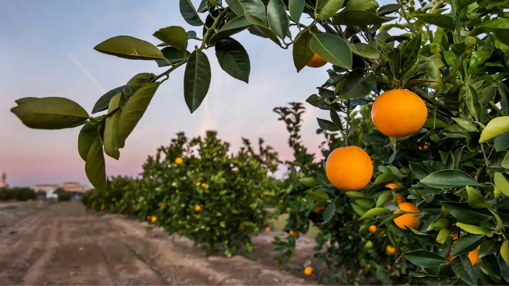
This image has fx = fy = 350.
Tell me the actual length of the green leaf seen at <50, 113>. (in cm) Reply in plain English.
Measured along its longest side, the green leaf seen at <50, 113> is about 9.0 cm.
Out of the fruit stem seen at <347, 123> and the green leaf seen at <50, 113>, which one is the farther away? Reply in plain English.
When the fruit stem seen at <347, 123> and the green leaf seen at <50, 113> are compared by camera distance, the farther is the fruit stem.
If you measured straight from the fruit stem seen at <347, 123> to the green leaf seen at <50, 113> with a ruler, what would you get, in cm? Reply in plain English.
Straight-line distance, the fruit stem seen at <347, 123> to the green leaf seen at <50, 113>: 41.4 cm.
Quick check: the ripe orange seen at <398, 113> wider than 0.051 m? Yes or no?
Yes.
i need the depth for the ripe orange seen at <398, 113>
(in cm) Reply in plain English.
In camera coordinates, the ripe orange seen at <398, 113> has a depth of 52.1 cm.
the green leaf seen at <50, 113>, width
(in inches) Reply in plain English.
The green leaf seen at <50, 113> has a width of 1.4 in.
